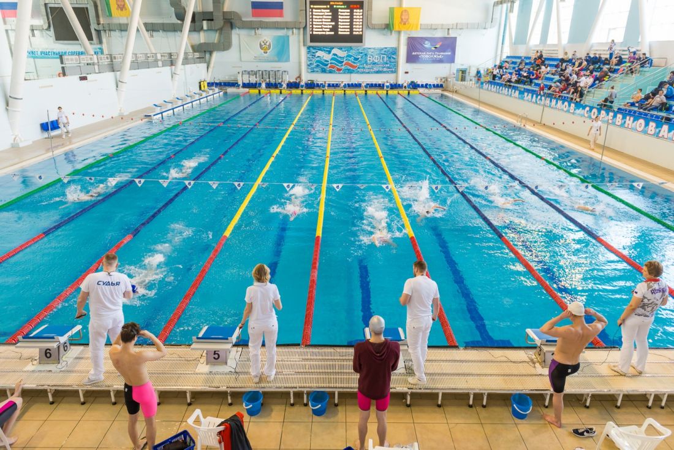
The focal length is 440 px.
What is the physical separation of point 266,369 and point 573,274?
4.75 m

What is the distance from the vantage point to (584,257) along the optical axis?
6.71 m

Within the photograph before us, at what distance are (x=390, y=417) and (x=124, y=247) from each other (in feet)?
17.1

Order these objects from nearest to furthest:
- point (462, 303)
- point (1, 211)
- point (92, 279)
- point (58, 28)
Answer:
point (92, 279), point (462, 303), point (1, 211), point (58, 28)

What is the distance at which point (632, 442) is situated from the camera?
9.57 ft

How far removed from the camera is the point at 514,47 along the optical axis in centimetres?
2892

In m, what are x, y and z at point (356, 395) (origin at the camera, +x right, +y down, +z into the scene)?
(0.17, 1.47, 3.77)

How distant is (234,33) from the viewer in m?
29.5

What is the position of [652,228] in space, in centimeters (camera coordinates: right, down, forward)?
(559, 6, 773)

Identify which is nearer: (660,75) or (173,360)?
(173,360)

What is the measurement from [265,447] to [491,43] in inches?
1288

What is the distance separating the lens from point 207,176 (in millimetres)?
10602

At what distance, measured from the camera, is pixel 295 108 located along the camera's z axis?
2144cm

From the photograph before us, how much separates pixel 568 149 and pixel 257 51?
22755 mm

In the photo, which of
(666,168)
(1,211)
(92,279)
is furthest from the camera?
(666,168)

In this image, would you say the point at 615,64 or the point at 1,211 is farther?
the point at 615,64

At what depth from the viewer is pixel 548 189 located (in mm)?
9789

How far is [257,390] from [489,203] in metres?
6.73

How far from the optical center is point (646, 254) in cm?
678

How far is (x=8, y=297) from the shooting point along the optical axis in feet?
18.1

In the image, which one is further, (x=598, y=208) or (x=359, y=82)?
(x=359, y=82)

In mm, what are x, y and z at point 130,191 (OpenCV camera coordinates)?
(-4467, -724, 9461)

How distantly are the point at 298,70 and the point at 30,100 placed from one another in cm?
1962
